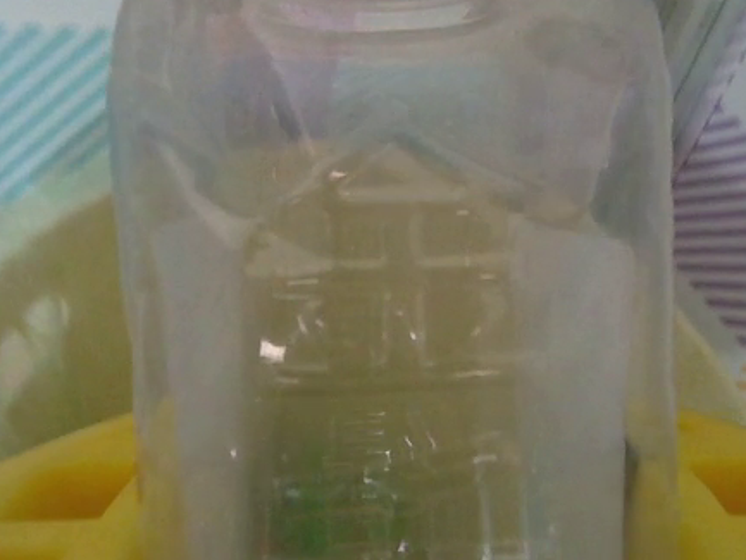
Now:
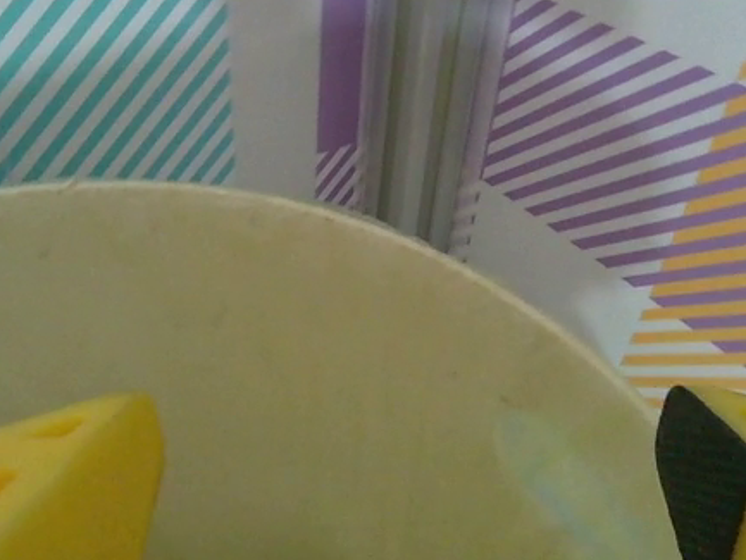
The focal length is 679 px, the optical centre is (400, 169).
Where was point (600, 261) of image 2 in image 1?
[722, 318]
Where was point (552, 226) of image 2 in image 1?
[692, 283]
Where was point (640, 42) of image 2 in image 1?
out of view
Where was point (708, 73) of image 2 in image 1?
out of view
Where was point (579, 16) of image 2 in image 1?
out of view
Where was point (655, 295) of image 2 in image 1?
out of view
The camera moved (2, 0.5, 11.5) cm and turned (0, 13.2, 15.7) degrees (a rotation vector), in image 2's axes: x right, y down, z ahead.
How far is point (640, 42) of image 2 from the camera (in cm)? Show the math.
Match in image 1: out of view, so can't triangulate
Depth by eye ≈ 22.2 cm
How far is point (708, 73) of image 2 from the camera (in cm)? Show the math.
Match in image 1: out of view, so can't triangulate
Depth by eye ≈ 20.7 cm
